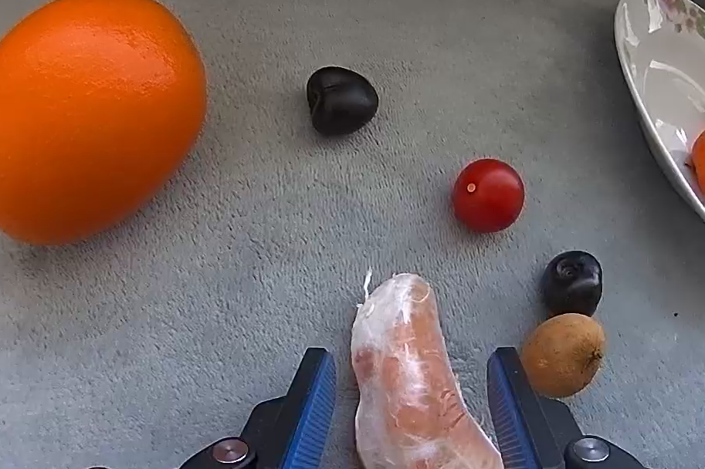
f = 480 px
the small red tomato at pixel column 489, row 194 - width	2.4 centimetres.
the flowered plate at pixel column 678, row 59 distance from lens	24.3 centimetres.
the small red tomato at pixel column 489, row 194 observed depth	15.2 centimetres.
